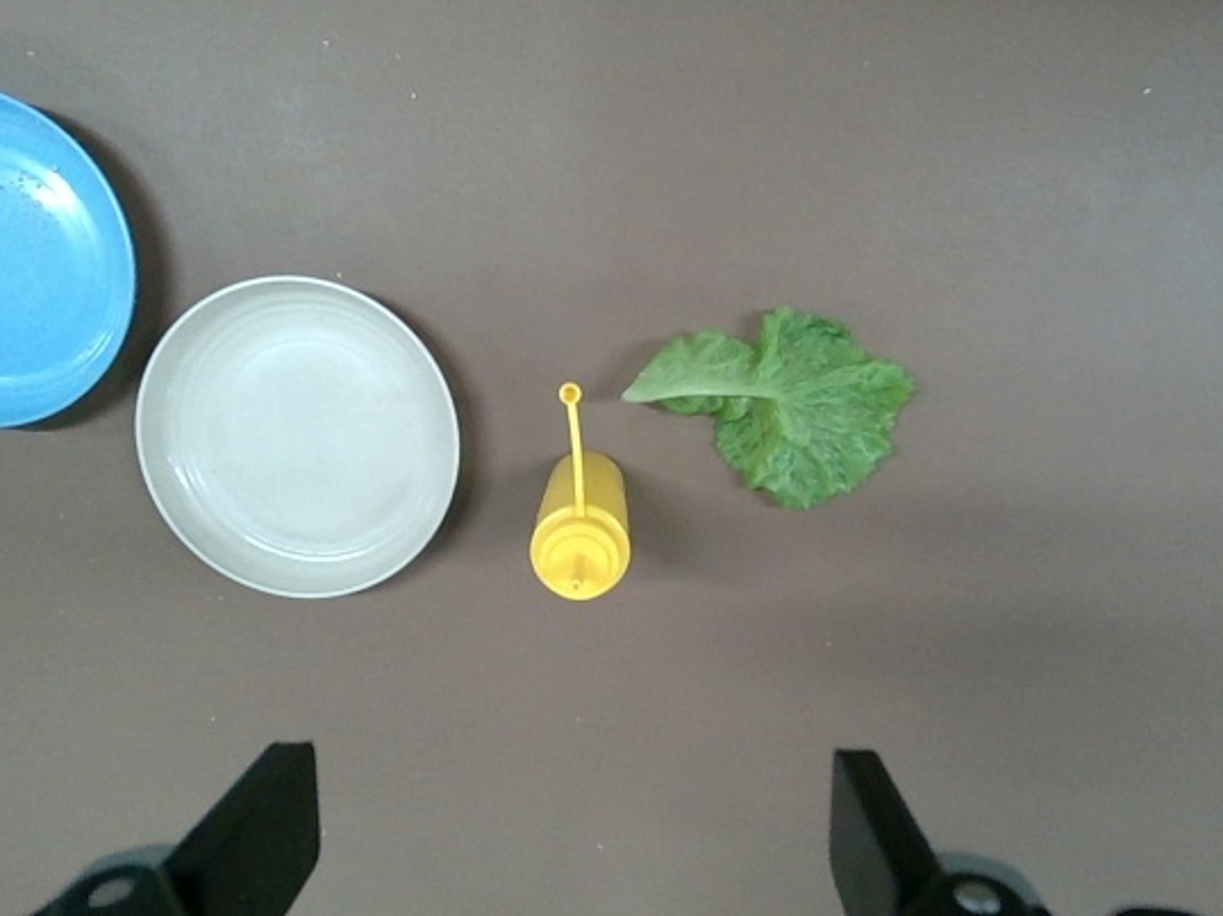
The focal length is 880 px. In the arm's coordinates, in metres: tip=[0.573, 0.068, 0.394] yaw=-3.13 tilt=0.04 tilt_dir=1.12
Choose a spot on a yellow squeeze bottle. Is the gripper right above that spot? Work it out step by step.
Yellow squeeze bottle: at (580, 535)
Where the gripper would land: (629, 446)
Gap right in the picture ≈ -0.019 m
Gap up in the picture ≈ -0.019 m
Picture right, in the arm's axes = (cos(yaw), sin(yaw)) = (cos(-3.13), sin(-3.13)) = (-1.000, -0.012)
Picture up, in the arm's axes = (-sin(yaw), cos(yaw)) = (0.012, -1.000)
Move = gap right × picture right + gap up × picture up = -0.019 × (-1.000, -0.012) + (-0.019) × (0.012, -1.000) = (0.019, 0.019) m
Target = tip + move = (0.573, 0.068) + (0.019, 0.019) = (0.592, 0.087) m
Length of the move = √(0.019² + 0.019²) = 0.027 m
Lined up (within 0.02 m)? 0.027 ≥ 0.02, so no
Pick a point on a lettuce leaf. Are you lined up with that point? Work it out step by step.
Lettuce leaf: at (803, 405)
Where the gripper would land: (629, 446)
Gap right in the picture ≈ 0.106 m
Gap up in the picture ≈ 0.027 m
Picture right, in the arm's axes = (cos(yaw), sin(yaw)) = (cos(-3.13), sin(-3.13)) = (-1.000, -0.012)
Picture up, in the arm's axes = (-sin(yaw), cos(yaw)) = (0.012, -1.000)
Move = gap right × picture right + gap up × picture up = 0.106 × (-1.000, -0.012) + 0.027 × (0.012, -1.000) = (-0.106, -0.028) m
Target = tip + move = (0.573, 0.068) + (-0.106, -0.028) = (0.467, 0.040) m
Length of the move = √((-0.106)² + (-0.028)²) = 0.110 m
Lined up (within 0.02 m)? 0.110 ≥ 0.02, so no
